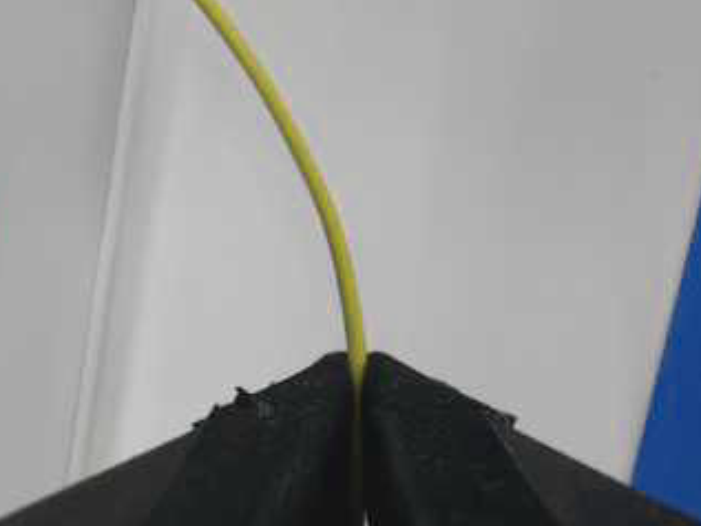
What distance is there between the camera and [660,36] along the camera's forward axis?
206 millimetres

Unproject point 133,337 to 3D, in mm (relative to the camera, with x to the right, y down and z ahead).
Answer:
(-33, 11, 212)

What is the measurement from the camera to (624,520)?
94 mm

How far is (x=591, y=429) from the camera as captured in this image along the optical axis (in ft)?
0.724

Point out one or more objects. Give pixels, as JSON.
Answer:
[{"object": "solder", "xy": [299, 151]}]

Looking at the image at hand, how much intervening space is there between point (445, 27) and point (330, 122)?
0.070 feet

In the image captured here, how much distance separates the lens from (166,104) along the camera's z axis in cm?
20.3

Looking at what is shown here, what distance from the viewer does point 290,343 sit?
0.706 ft

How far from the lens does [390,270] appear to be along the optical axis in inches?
8.37

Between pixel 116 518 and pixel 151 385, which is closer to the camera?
pixel 116 518

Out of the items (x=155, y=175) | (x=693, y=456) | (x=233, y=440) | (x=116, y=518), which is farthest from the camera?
(x=693, y=456)

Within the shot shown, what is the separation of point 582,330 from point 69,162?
0.082 metres

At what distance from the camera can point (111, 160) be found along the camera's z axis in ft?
0.626

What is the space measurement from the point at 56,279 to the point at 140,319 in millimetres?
21

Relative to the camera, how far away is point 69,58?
0.187 meters

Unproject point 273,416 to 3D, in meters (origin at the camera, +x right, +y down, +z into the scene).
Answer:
(-0.007, 0.014, 0.127)

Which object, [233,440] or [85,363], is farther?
[85,363]

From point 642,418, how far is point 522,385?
0.020m
